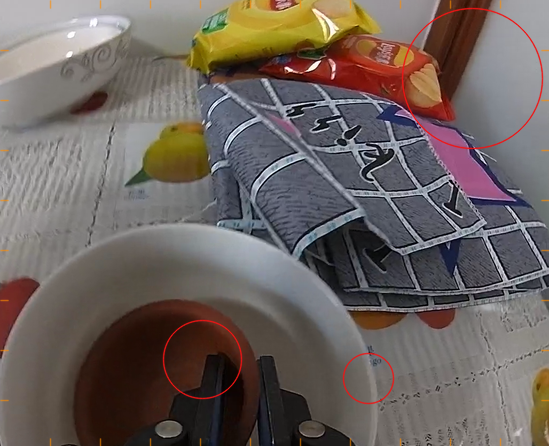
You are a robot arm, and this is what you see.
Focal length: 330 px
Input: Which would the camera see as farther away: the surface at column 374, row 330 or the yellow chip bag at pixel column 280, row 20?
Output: The yellow chip bag at pixel column 280, row 20.
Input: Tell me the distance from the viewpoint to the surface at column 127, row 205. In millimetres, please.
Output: 195 millimeters.
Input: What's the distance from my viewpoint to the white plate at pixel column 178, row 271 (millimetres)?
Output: 119 millimeters.
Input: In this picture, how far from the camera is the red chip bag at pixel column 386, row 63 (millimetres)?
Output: 296 millimeters.
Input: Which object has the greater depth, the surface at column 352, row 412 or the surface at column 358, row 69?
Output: The surface at column 358, row 69.
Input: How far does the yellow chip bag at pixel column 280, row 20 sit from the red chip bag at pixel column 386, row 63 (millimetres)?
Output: 112 millimeters.
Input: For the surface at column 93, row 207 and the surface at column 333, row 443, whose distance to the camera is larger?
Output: The surface at column 93, row 207.
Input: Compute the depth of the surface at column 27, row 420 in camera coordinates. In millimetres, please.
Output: 66 millimeters.
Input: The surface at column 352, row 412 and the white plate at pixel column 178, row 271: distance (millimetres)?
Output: 81 millimeters.
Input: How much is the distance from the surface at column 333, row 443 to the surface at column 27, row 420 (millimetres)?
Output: 92 millimeters.
